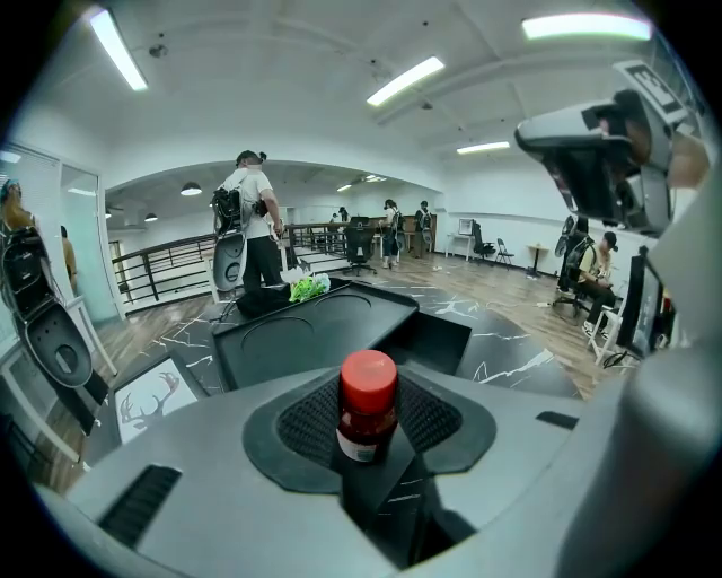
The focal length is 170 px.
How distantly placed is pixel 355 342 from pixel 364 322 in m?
0.040

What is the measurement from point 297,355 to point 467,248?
571.7 cm

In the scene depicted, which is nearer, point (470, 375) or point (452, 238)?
point (470, 375)

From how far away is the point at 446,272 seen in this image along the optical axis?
11.311 ft

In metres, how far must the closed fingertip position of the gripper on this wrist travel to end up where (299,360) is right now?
0.082

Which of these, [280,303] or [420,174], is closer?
[280,303]

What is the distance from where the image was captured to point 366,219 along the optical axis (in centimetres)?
268.9

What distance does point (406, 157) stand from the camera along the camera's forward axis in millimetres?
3743

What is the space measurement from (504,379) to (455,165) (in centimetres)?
634.6

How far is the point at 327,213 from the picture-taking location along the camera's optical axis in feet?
17.426

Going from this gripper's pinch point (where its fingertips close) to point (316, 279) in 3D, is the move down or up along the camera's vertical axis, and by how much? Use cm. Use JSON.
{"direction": "up", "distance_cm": 7.3}

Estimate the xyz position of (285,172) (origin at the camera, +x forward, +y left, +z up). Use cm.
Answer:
(432.0, 239.1, 347.1)

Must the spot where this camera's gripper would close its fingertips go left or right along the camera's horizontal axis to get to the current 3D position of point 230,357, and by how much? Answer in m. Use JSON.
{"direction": "left", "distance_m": 0.145}

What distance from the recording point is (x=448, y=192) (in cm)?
484.1

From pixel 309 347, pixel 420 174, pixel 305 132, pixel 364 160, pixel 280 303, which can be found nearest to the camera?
pixel 309 347

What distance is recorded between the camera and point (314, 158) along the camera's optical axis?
262.4 centimetres

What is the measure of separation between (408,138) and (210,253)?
5027 mm

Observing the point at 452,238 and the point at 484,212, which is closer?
the point at 484,212

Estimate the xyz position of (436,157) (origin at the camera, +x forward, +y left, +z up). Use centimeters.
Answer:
(430.4, -220.5, 400.4)

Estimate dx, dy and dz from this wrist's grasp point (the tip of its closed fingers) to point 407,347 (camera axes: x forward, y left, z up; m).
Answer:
(0.143, -0.059, -0.042)

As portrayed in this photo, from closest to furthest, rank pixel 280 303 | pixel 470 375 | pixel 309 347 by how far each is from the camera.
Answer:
pixel 309 347 → pixel 470 375 → pixel 280 303

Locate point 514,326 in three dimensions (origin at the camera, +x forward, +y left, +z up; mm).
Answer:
(289, -321, -87)

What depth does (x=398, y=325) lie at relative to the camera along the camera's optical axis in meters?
0.201

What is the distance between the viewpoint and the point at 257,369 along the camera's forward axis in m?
0.134

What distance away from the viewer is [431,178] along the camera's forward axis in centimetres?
445.0

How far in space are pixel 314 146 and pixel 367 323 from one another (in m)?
3.634

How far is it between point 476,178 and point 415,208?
232.1 cm
